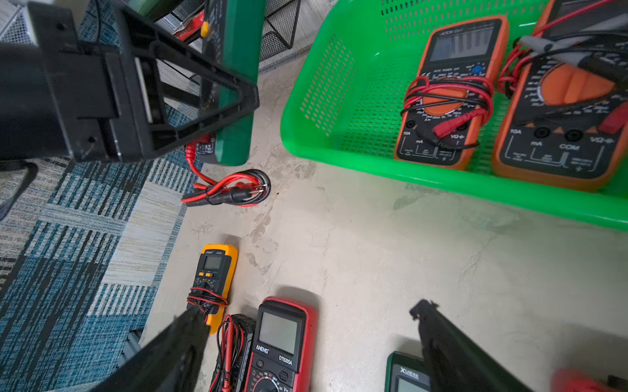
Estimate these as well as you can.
If this photo were flipped horizontally, would the green multimeter at (406, 372) appear on the right or left side of the gripper?
=> Left
To switch this shot from landscape to portrait, suppose you rotate it a quarter turn to the right, clockwise. Would the orange multimeter at (463, 55) then sit above or below the red multimeter at (280, 366)?
=> Below
To crop away whatever lies beyond the red multimeter at (280, 366), on the side opposite the green multimeter at (406, 372), which edge of the image would you trim, right or left?
=> Left
With image rows numbered from the top starting at zero, is the row number of the red multimeter at (280, 366) larger than that of the orange multimeter at (463, 55)?
=> Yes
On a round trip from its current spot to the orange multimeter at (463, 55) and back, does the gripper's outbound leg head left in the camera view?
=> No
